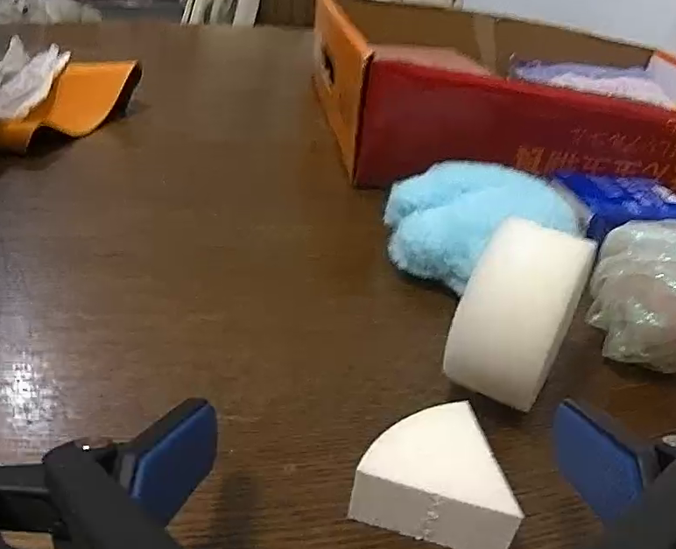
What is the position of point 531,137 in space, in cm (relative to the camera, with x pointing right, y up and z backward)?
(10.4, 7.3, -33.5)

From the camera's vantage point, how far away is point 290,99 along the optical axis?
45.4 cm

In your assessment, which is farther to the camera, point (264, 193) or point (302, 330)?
point (264, 193)

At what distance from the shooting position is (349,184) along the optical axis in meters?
0.347

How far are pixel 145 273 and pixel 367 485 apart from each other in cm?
13.6

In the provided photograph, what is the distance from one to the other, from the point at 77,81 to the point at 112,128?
0.048 m

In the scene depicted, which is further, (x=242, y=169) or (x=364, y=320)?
(x=242, y=169)

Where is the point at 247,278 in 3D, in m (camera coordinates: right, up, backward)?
(-0.036, -0.002, -0.259)

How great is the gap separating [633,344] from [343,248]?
13.1cm

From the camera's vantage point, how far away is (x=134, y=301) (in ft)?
0.776

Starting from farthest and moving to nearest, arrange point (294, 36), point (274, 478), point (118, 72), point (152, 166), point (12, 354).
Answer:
point (294, 36) → point (118, 72) → point (152, 166) → point (12, 354) → point (274, 478)

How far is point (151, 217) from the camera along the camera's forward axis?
0.290 m

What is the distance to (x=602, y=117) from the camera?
331 millimetres

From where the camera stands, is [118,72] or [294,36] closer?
[118,72]

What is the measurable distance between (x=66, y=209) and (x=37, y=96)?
0.407 feet

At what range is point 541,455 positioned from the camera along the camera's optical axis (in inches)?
7.67

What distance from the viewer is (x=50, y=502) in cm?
9.2

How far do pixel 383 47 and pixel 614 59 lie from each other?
22.7 cm

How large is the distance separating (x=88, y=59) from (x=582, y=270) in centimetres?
45.3

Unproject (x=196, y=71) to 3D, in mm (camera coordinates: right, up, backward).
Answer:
(-114, 159, -492)

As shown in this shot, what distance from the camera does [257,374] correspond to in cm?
21.3

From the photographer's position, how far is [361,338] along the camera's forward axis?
236 mm

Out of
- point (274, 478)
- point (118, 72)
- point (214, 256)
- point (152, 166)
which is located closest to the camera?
point (274, 478)
